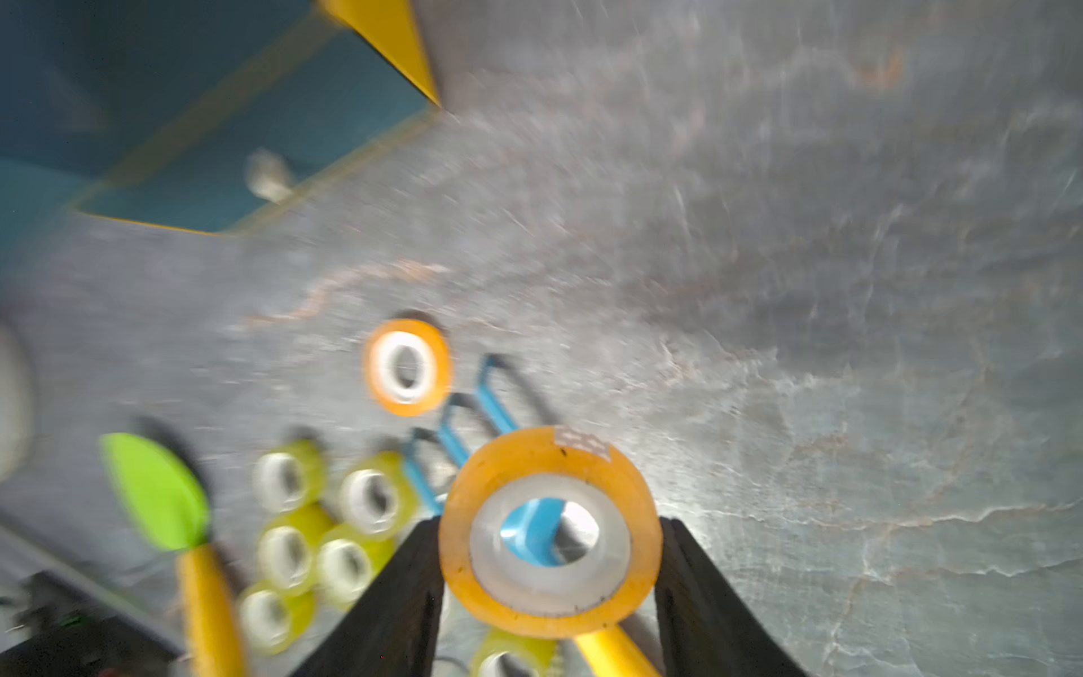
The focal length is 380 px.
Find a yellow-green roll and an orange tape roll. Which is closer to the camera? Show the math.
Yellow-green roll: pixel (276, 616), depth ≈ 26.7 cm
Orange tape roll: pixel (554, 602), depth ≈ 8.9 cm
Depths: 8.9 < 26.7
Answer: orange tape roll
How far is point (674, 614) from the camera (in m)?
0.082
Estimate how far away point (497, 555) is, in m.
0.091
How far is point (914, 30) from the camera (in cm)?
15.4
